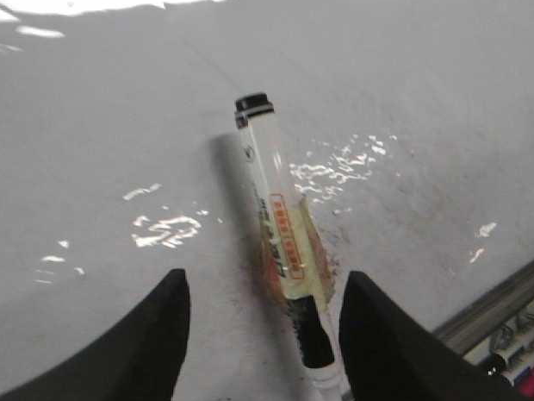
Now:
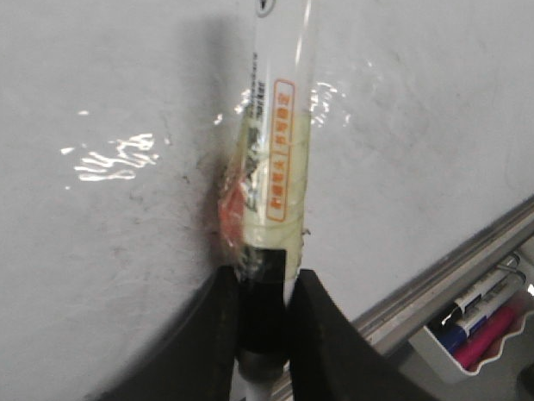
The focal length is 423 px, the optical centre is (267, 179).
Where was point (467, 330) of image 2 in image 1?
[511, 381]
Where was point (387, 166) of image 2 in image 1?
[413, 235]
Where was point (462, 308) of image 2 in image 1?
[506, 359]
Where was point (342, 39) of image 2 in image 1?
[370, 149]
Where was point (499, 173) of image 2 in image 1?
[511, 235]
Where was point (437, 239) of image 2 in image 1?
[462, 291]
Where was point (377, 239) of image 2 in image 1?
[411, 292]
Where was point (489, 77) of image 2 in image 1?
[491, 159]
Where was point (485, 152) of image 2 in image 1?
[495, 218]
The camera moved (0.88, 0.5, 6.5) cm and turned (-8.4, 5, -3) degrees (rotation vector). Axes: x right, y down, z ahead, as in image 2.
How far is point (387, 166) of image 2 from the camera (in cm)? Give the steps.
Same point in image 1: (413, 235)
Lens distortion: small
Corrected for the turn = (413, 235) rotated by (8.4, -5, 3) degrees = (370, 178)
Shift in x = 370 - 387 = -17 px
Pixels from centre = 370 - 267 = 103 px
Depth = (focal length · move right - pixels from centre · move ahead) / shift = (423 · 0.88 - 103 · 6.5) / (-17) = (372.24 - 669.5) / (-17) = -297.26 / (-17) = 17.5 cm
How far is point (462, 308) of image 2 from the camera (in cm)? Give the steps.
Same point in image 1: (506, 359)
Lens distortion: small
Corrected for the turn = (506, 359) rotated by (8.4, -5, 3) degrees = (442, 294)
Shift in x = 442 - 462 = -20 px
Pixels from centre = 442 - 267 = 175 px
Depth = (focal length · move right - pixels from centre · move ahead) / shift = (423 · 0.88 - 175 · 6.5) / (-20) = (372.24 - 1137.5) / (-20) = -765.26 / (-20) = 38.3 cm
